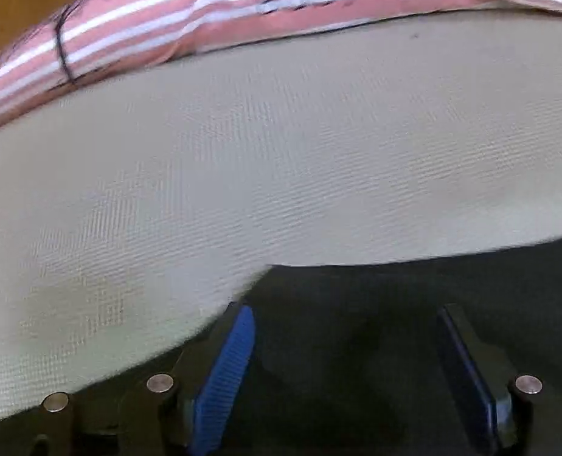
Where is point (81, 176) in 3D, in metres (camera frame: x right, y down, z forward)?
(-0.148, -0.036, 0.245)

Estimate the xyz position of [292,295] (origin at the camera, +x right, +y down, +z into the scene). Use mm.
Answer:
(5, 30, 167)

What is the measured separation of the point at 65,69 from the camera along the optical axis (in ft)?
0.953

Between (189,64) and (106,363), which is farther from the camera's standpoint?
(189,64)

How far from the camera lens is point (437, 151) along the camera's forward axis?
0.215 metres

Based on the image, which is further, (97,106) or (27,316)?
(97,106)

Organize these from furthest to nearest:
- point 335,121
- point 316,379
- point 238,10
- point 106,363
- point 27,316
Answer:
point 238,10
point 335,121
point 27,316
point 106,363
point 316,379

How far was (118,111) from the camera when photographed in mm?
284

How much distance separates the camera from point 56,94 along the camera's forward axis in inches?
12.28

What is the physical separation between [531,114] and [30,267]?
1.222ft

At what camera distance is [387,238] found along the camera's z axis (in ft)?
0.601

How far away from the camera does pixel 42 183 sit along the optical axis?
24.9cm

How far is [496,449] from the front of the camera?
0.185ft

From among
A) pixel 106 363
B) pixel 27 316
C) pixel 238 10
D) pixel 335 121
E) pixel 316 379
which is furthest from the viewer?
pixel 238 10

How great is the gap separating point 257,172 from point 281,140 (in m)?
0.031

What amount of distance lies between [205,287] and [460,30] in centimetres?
33.8

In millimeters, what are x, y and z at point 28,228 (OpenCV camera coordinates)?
(-184, 2, 225)

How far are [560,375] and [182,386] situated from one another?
15.1 cm

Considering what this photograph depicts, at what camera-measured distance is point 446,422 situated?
12.1 cm

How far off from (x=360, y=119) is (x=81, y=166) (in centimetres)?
20.6

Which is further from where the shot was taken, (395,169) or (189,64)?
(189,64)

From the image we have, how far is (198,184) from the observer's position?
0.223 meters

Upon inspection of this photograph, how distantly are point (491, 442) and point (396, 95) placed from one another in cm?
24.4
